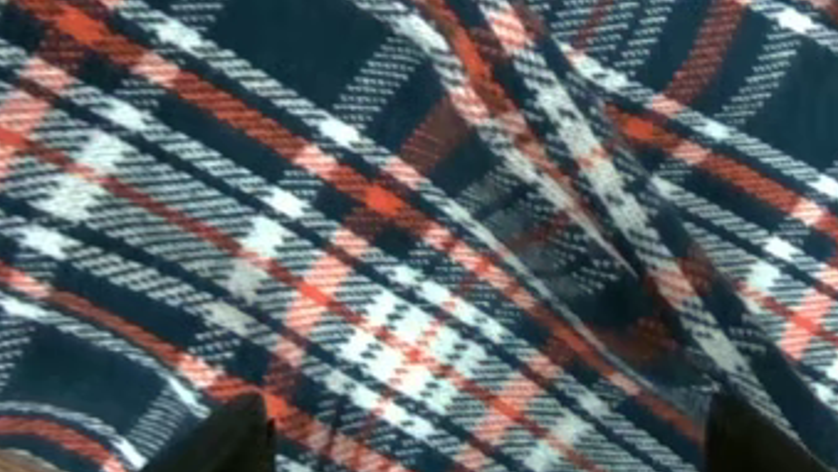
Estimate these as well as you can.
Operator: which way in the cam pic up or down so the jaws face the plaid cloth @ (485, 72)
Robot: Up.
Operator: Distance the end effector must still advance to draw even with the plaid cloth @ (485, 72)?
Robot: 4.6 cm.
